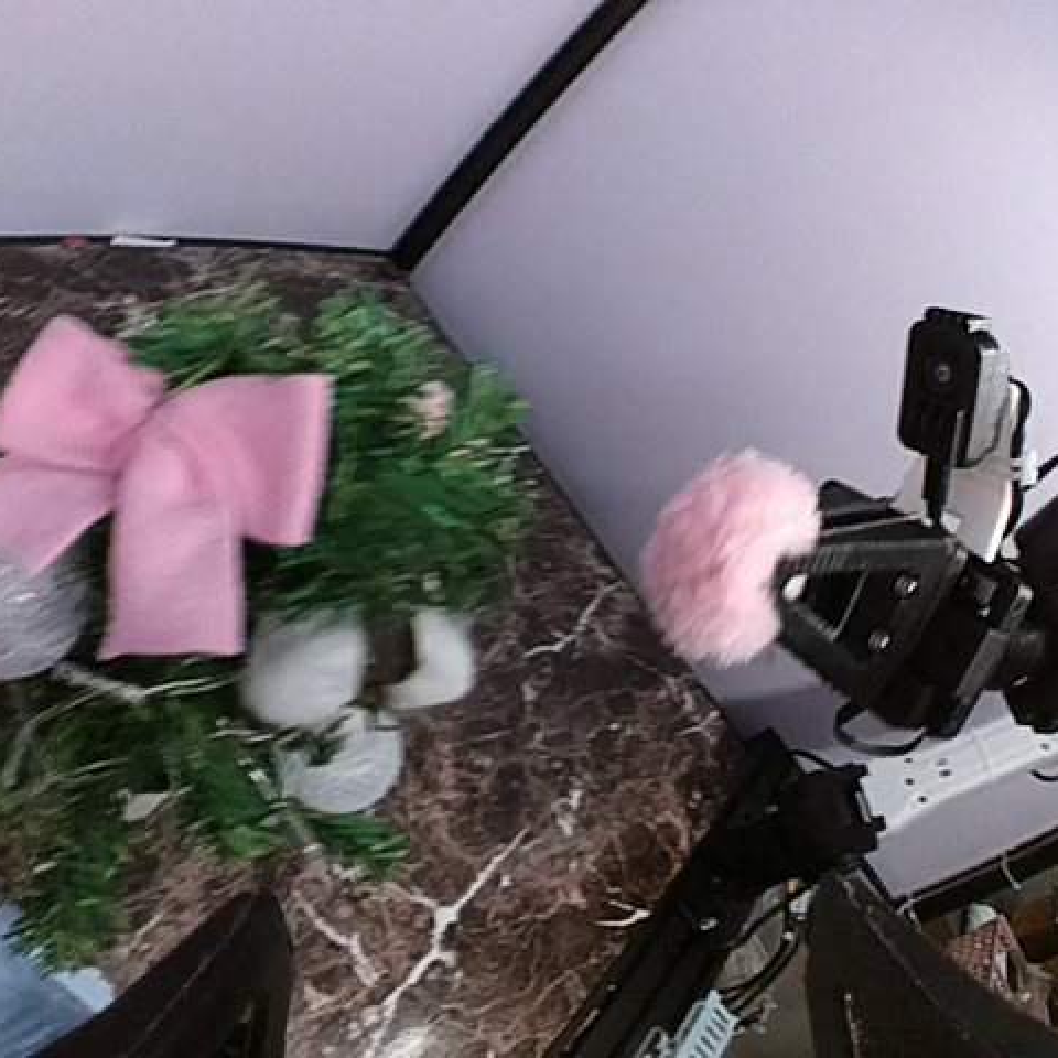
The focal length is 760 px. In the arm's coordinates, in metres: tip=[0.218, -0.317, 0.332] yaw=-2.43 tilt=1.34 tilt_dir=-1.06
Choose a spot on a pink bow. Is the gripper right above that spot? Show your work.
Pink bow: pixel (206, 468)
Spot straight below the gripper: (116, 1048)
Offset right in the picture ≈ -0.063 m (measured parallel to the ground, though from here the point appears right of the landing spot)
Offset up in the picture ≈ 0.107 m
Picture right, in the arm's axes = (cos(yaw), sin(yaw)) = (cos(-2.43), sin(-2.43)) = (-0.757, -0.653)
Picture up, in the arm's axes = (-sin(yaw), cos(yaw)) = (0.653, -0.757)
Move = offset right · picture right + offset up · picture up = -0.063 · (-0.757, -0.653) + 0.107 · (0.653, -0.757) = (0.118, -0.040) m
Target = tip + move = (0.218, -0.317) + (0.118, -0.040) = (0.336, -0.357) m
Length of the move = √(0.118² + (-0.040)²) = 0.125 m
Lined up (within 0.02 m)? 0.125 ≥ 0.02, so no
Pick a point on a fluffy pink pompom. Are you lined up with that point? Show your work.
Fluffy pink pompom: pixel (743, 516)
Spot straight below the gripper: (116, 1048)
Offset right in the picture ≈ 0.068 m
Offset up in the picture ≈ 0.128 m
Picture right, in the arm's axes = (cos(yaw), sin(yaw)) = (cos(-2.43), sin(-2.43)) = (-0.757, -0.653)
Picture up, in the arm's axes = (-sin(yaw), cos(yaw)) = (0.653, -0.757)
Move = offset right · picture right + offset up · picture up = 0.068 · (-0.757, -0.653) + 0.128 · (0.653, -0.757) = (0.032, -0.141) m
Target = tip + move = (0.218, -0.317) + (0.032, -0.141) = (0.250, -0.458) m
Length of the move = √(0.032² + (-0.141)²) = 0.145 m
Lined up (within 0.02 m)? 0.145 ≥ 0.02, so no
